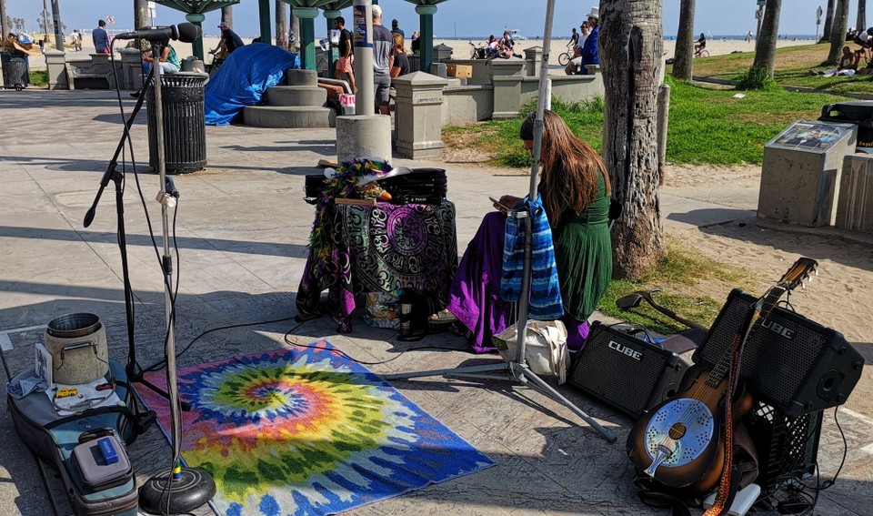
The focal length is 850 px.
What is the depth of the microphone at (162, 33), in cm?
377.7
